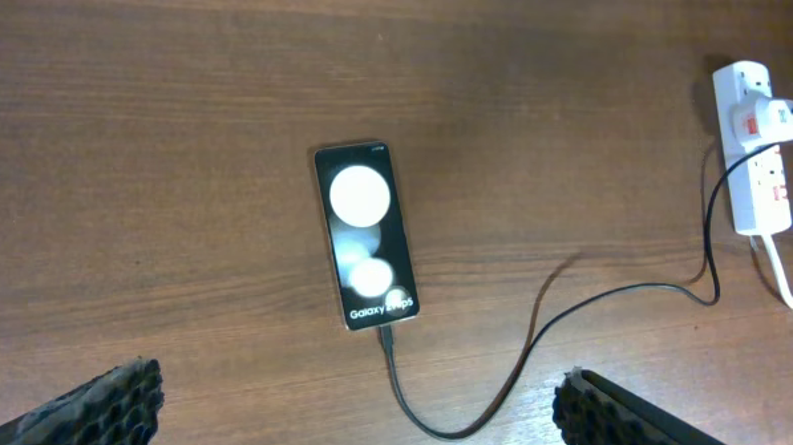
- Moving forward 20 in along where it's aimed, does the hand stay short of the phone? (Y/N)
= N
